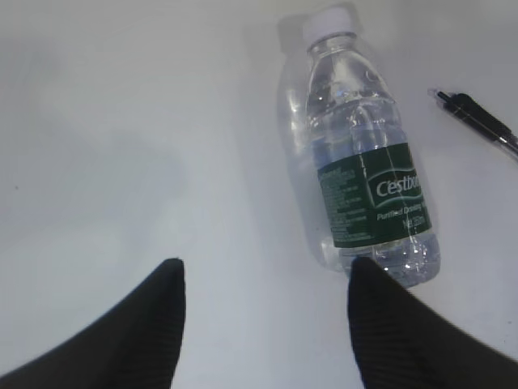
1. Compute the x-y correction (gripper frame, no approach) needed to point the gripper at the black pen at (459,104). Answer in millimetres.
Move the gripper 137 millimetres right and 21 millimetres up.
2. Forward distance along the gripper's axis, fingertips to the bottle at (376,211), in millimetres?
It's 108 millimetres.
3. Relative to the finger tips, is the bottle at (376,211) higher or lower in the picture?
In the picture, the bottle at (376,211) appears higher than the finger tips.
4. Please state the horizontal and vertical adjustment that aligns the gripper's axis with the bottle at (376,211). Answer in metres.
To center the bottle at (376,211) on the tool axis, the gripper moves 0.065 metres right and 0.026 metres down.
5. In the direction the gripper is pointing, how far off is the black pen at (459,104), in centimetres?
That'd be 18.3 centimetres.
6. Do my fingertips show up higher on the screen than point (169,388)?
Yes.
